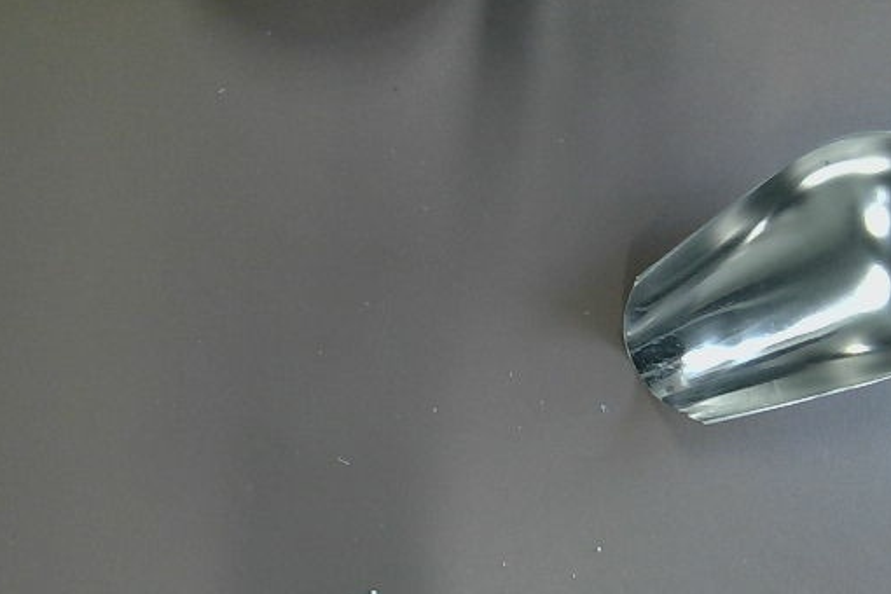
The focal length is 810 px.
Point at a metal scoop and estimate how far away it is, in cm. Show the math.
Pixel: (808, 280)
Opposite edges: (812, 152), (877, 381)
Size in the image = √((877 − 812)² + (381 − 152)²) = 238 px
Real size ≈ 9.7 cm
Depth = focal length × real size ÷ size in the image = 810 × 9.7 ÷ 238 = 33.0 cm
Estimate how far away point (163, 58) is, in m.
0.362
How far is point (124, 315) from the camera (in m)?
0.362
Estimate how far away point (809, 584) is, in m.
0.361
